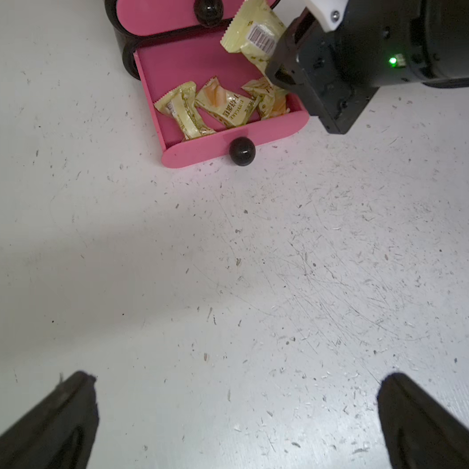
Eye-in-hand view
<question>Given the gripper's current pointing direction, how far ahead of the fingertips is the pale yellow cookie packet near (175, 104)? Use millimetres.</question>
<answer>Approximately 278 millimetres</answer>
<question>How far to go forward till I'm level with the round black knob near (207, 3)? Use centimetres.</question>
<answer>Approximately 29.1 centimetres</answer>
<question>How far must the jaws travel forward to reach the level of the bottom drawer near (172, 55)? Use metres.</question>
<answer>Approximately 0.372 metres</answer>
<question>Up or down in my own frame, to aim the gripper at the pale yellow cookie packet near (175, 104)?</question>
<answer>Up</answer>
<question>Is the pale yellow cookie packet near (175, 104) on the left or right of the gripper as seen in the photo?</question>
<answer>Left</answer>
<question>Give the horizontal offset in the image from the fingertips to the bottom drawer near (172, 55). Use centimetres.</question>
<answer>8.9 centimetres to the left</answer>
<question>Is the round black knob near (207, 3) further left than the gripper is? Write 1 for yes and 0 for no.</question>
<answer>1</answer>
